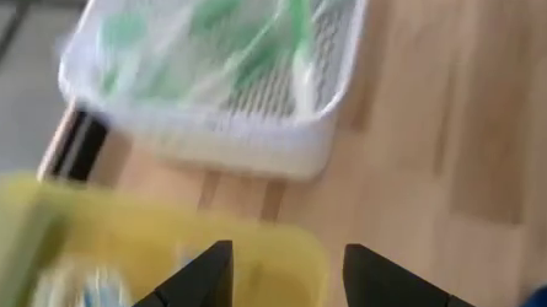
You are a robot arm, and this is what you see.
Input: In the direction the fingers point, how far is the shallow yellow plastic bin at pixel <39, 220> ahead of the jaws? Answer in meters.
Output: Approximately 0.128 m.
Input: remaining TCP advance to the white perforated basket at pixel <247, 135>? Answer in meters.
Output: Approximately 0.095 m.
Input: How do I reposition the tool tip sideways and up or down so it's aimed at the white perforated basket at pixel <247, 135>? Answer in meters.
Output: Left by 0.014 m, then up by 0.018 m.
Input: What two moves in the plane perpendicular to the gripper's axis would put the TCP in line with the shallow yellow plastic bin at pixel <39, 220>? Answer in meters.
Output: Left by 0.143 m, then down by 0.041 m.
